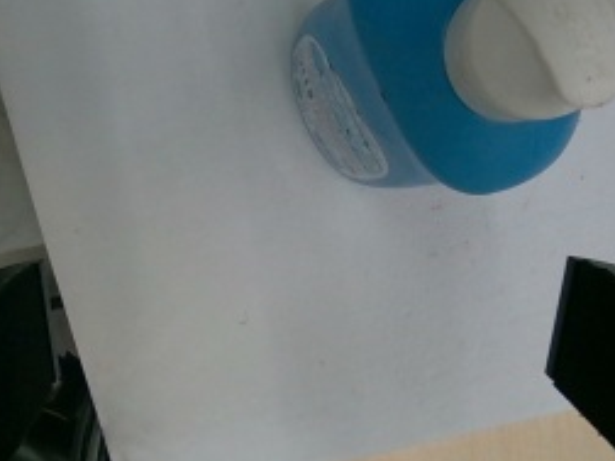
Query: Can you tell how far the spot at pixel (301,340) is from the camera?
A: 314 millimeters
B: 670 millimeters
C: 459 millimeters
D: 215 millimeters
Result: A: 314 millimeters
Query: Can you tell how far the spot at pixel (389,37) is from the camera?
A: 74 millimeters
B: 140 millimeters
Result: B: 140 millimeters
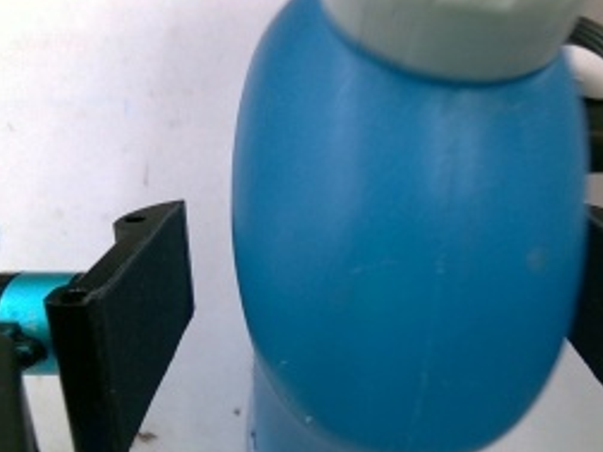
Query: Can you tell how far the spot at pixel (314,209) is from the camera?
A: 44 millimeters
B: 75 millimeters
C: 129 millimeters
Result: B: 75 millimeters
Query: Can you tell how far the spot at pixel (111,115) is from the camera?
A: 490 millimeters
B: 297 millimeters
Result: B: 297 millimeters
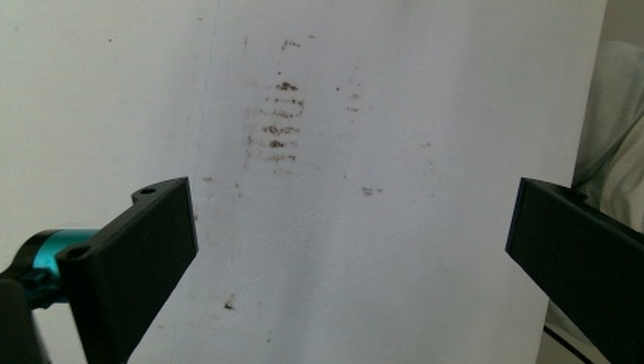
Query: Can you tell how far the spot at pixel (392,72) is from the camera?
A: 258 millimeters
B: 90 millimeters
C: 153 millimeters
Result: A: 258 millimeters
Query: Can you tell how far the spot at pixel (523,153) is from the camera?
A: 447 millimeters
B: 759 millimeters
C: 263 millimeters
D: 155 millimeters
Result: C: 263 millimeters
